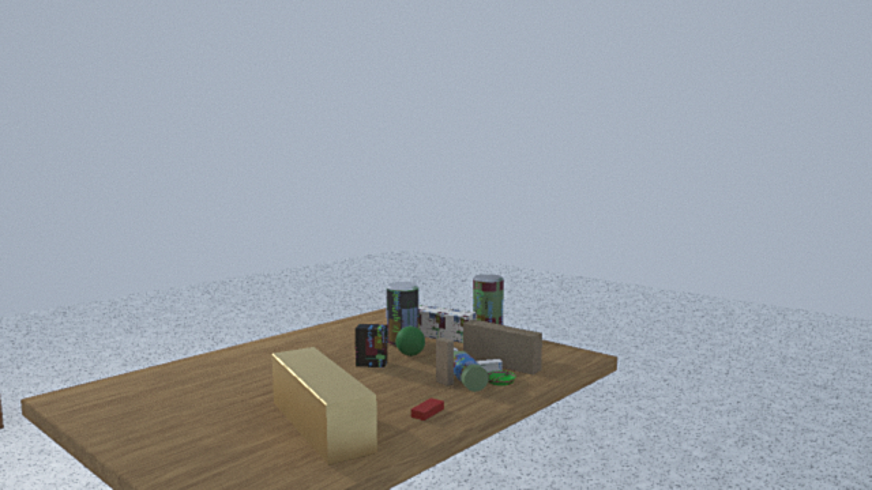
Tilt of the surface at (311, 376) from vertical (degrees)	90 deg
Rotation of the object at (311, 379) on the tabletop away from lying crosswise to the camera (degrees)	60 deg
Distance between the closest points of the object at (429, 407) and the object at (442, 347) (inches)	3.5 inches
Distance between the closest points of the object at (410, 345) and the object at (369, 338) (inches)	1.2 inches
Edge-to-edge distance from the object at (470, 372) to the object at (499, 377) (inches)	0.4 inches
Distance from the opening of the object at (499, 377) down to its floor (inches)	0.3 inches
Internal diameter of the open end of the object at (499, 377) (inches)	1.9 inches
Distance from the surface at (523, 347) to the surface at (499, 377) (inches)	2.8 inches
